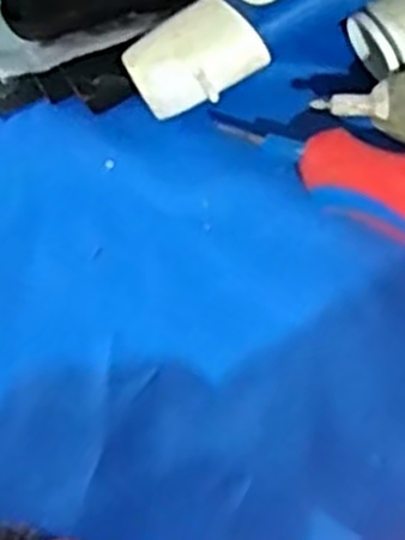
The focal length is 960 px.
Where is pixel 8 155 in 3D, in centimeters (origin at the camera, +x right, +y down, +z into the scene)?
(-7.3, -4.4, 36.4)

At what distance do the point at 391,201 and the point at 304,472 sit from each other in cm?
9.8

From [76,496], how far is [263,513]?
63 mm

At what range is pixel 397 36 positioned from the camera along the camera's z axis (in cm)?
34.7

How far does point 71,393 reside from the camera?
13.32 inches

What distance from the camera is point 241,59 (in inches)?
13.55

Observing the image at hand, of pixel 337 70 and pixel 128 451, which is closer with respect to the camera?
pixel 128 451

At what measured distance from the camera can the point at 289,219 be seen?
354 millimetres

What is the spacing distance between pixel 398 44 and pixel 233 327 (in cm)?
12.0

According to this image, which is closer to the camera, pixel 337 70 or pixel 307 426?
pixel 307 426

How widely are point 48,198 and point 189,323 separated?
0.070 m

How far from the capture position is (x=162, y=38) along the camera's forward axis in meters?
0.348

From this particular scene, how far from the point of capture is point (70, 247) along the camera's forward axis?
35.2 cm

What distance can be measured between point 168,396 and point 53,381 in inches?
1.58

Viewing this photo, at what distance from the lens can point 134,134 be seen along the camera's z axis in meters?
0.363

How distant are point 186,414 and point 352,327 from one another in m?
0.066

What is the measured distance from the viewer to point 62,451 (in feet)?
1.095

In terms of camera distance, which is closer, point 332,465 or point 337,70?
point 332,465

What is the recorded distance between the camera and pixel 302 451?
1.092 ft

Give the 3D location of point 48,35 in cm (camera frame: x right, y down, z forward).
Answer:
(-5.8, -8.8, 35.7)

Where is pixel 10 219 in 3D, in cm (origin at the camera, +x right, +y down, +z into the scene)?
(-7.1, -1.9, 35.5)
